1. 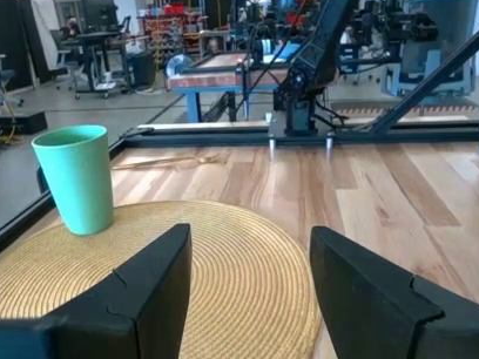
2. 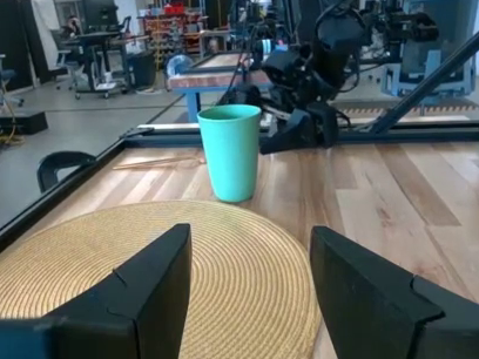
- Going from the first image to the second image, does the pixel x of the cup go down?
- no
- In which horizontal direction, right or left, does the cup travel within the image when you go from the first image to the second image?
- right
